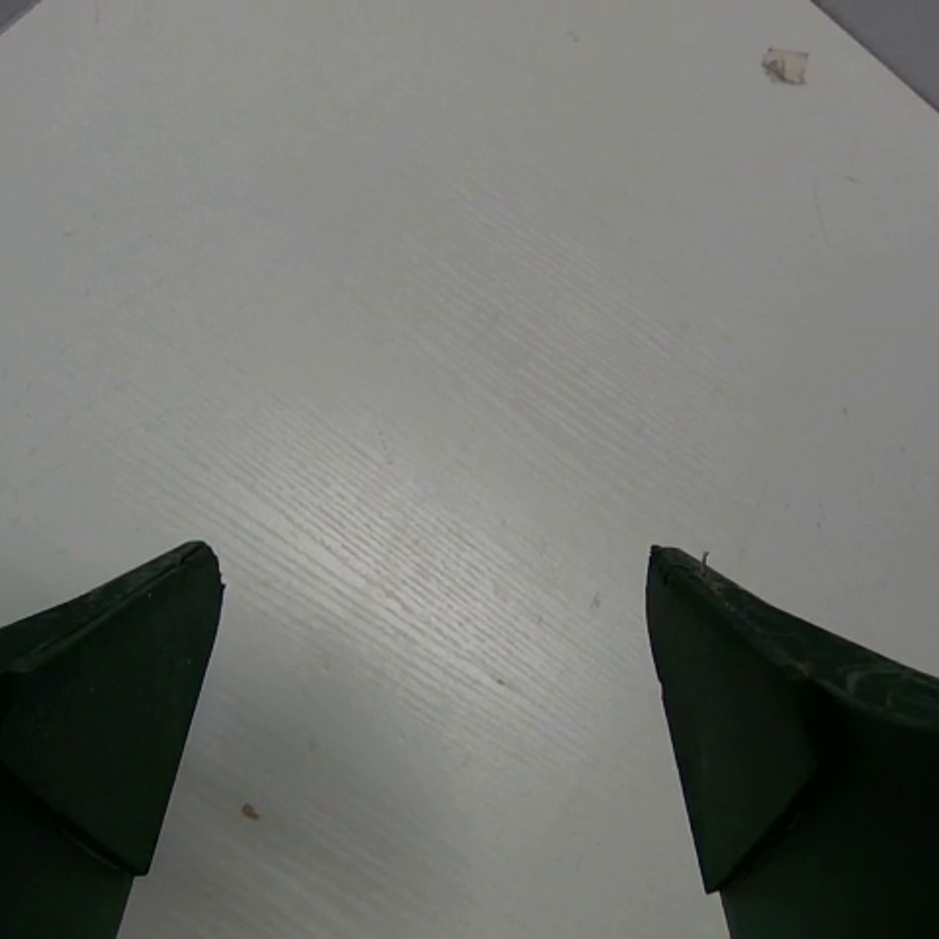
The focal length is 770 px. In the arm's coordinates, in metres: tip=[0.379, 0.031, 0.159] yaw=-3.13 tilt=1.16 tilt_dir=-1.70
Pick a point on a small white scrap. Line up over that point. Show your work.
Small white scrap: pixel (785, 65)
Where the gripper would land: (320, 616)
Error right in the image ≈ 0.226 m
Error up in the image ≈ 0.292 m
Image right, in the arm's axes = (cos(yaw), sin(yaw)) = (cos(-3.13), sin(-3.13)) = (-1.000, -0.012)
Image up, in the arm's axes = (-sin(yaw), cos(yaw)) = (0.012, -1.000)
Move = error right * image right + error up * image up = 0.226 * (-1.000, -0.012) + 0.292 * (0.012, -1.000) = (-0.222, -0.295) m
New position = tip + move = (0.379, 0.031) + (-0.222, -0.295) = (0.157, -0.264) m
Distance to move = sqrt((-0.222)^2 + (-0.295)^2) = 0.369 m
Lined up before the move (within 0.02 m)? 0.369 >= 0.02, so no
